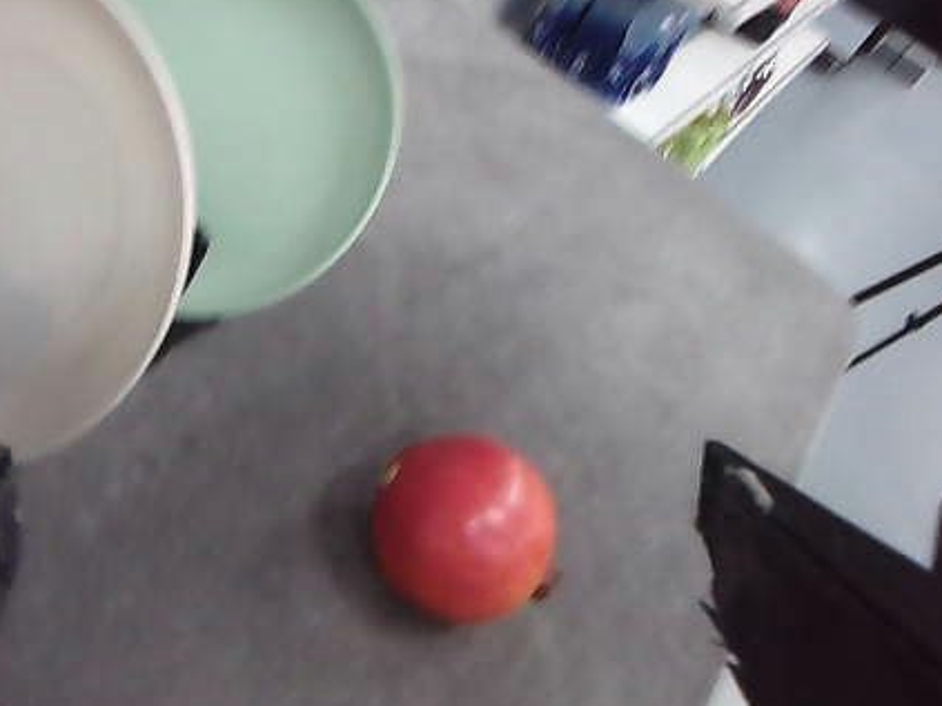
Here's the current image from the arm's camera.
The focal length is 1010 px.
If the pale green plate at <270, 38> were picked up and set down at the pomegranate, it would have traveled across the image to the right.
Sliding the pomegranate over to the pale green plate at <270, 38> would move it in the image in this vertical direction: up.
